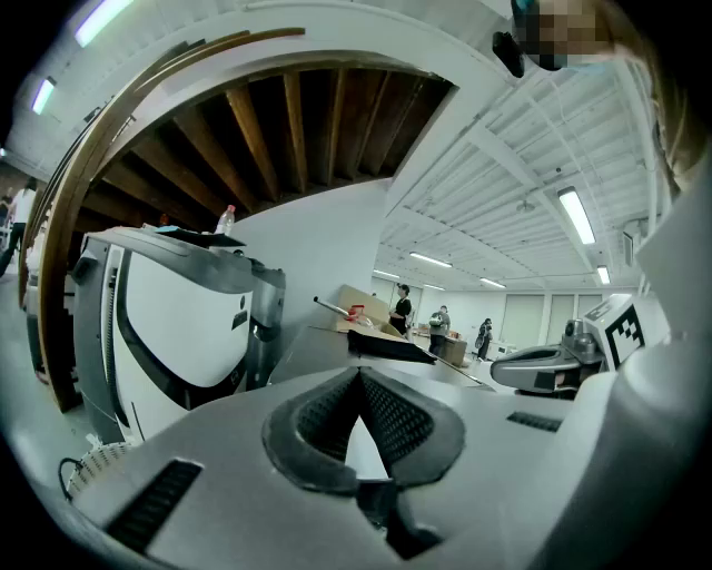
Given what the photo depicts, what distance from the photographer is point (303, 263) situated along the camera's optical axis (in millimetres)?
1612

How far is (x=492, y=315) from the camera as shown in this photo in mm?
4602

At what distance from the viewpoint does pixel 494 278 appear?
4.329 metres

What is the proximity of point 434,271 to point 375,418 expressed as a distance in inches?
203.73

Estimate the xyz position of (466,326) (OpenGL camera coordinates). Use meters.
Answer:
(3.592, -1.384, -4.850)

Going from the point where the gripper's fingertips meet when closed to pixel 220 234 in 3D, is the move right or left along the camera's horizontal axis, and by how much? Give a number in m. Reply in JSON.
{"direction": "left", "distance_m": 0.450}

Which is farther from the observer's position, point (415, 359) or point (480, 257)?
point (480, 257)

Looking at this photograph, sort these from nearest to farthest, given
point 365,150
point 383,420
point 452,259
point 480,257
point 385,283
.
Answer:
point 383,420
point 365,150
point 480,257
point 452,259
point 385,283

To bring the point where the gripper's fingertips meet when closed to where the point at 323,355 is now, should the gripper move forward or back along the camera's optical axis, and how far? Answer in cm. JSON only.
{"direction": "forward", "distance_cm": 34.1}

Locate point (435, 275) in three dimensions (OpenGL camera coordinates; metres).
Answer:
(2.436, 0.280, -4.922)

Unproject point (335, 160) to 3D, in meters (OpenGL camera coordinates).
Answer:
(-0.202, 1.163, -1.363)

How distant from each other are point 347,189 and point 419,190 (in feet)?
3.396

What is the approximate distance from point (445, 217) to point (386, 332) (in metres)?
2.145

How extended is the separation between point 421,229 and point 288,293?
8.676 ft

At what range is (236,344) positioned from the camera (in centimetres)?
52.4

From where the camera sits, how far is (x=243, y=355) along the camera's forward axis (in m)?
0.614

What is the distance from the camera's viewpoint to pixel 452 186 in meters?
1.764

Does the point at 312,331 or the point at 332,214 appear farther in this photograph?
the point at 332,214

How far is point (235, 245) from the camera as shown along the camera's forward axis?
0.552 meters

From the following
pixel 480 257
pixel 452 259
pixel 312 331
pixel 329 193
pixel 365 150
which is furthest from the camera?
pixel 452 259

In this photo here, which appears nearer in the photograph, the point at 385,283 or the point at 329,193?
the point at 329,193

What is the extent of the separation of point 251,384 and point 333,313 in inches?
39.01

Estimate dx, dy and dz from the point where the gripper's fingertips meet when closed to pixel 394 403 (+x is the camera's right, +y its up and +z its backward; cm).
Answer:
(0.9, 0.0, 4.5)

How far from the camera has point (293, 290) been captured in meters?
1.604

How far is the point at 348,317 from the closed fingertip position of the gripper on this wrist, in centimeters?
99.8

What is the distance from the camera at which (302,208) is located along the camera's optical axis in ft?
5.141

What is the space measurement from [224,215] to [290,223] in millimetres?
1005
